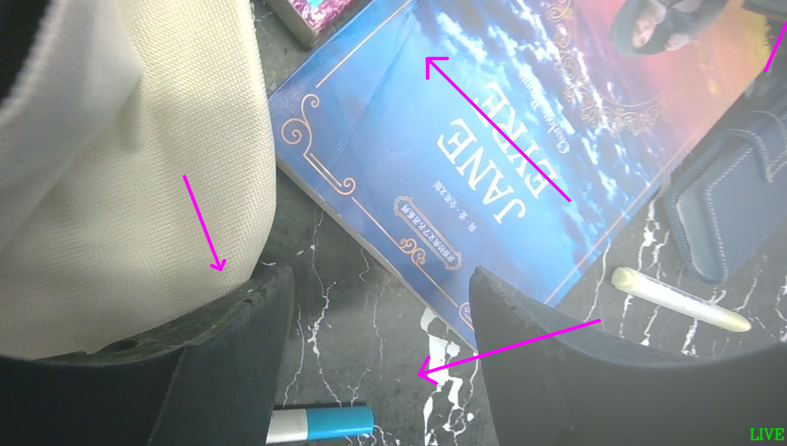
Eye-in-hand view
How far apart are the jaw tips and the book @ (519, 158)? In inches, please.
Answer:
2.8 inches
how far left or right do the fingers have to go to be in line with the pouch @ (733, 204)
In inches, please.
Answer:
Right: 7.5 inches
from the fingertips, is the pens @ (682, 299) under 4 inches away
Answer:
Nope
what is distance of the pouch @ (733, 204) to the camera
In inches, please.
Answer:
8.4 inches
